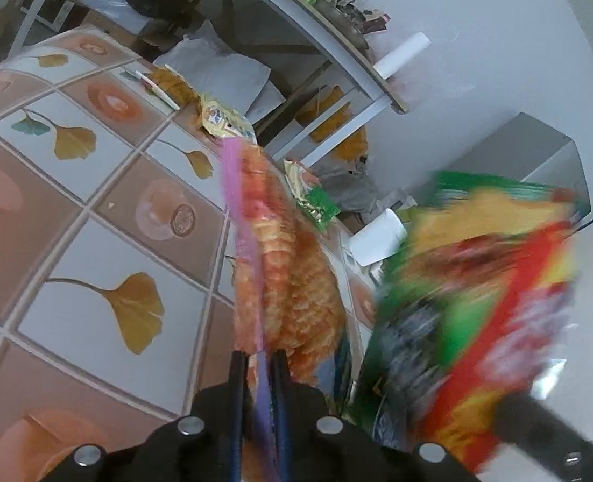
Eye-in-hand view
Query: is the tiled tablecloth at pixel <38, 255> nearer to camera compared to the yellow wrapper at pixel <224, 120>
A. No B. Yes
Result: B
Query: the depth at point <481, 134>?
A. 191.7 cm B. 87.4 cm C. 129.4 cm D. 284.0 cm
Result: A
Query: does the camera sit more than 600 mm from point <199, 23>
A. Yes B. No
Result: A
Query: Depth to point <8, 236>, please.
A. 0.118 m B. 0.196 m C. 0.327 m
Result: A
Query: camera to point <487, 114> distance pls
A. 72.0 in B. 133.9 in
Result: A
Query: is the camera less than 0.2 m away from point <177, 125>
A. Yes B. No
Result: B
